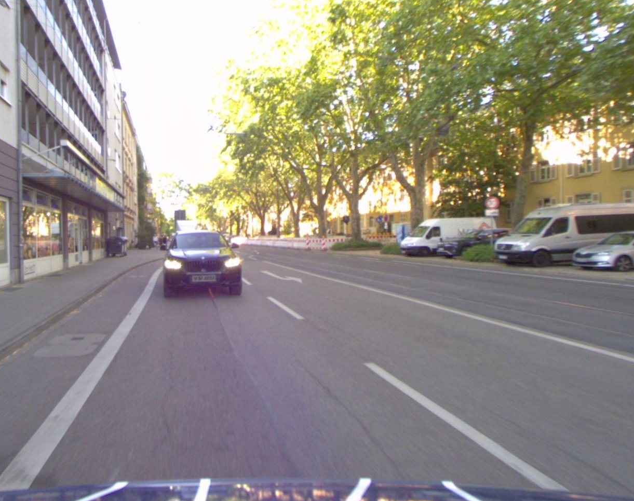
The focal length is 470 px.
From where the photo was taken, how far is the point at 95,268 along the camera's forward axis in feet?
65.0

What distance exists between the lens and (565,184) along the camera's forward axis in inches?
1554

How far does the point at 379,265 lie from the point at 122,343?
54.5 ft

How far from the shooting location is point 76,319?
8.90 metres

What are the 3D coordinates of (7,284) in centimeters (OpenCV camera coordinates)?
(-846, 94, 1129)

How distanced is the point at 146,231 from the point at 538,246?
1539 inches

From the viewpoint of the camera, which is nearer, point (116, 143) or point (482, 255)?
point (482, 255)

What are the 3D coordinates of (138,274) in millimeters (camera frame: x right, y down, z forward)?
(-7883, 1052, 19395)

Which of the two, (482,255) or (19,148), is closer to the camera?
(19,148)

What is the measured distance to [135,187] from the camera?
5275 centimetres

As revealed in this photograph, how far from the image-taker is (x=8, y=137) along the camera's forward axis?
36.8 feet

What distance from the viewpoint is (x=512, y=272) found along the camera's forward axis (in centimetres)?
1953

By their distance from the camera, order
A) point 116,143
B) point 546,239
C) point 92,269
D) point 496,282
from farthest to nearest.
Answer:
point 116,143, point 546,239, point 92,269, point 496,282

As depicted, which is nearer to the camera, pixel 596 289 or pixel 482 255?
pixel 596 289

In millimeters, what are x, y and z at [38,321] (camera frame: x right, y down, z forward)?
(-5200, 1342, 7849)

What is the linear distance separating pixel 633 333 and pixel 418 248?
22.9 metres

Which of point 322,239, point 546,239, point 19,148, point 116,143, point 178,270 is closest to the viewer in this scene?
point 178,270

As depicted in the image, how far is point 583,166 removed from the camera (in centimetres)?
3835

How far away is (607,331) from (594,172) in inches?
1283

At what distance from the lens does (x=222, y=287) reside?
10.8m

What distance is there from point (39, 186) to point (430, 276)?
13.2 meters

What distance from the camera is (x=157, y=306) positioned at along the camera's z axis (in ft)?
35.0

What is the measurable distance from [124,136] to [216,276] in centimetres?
3743
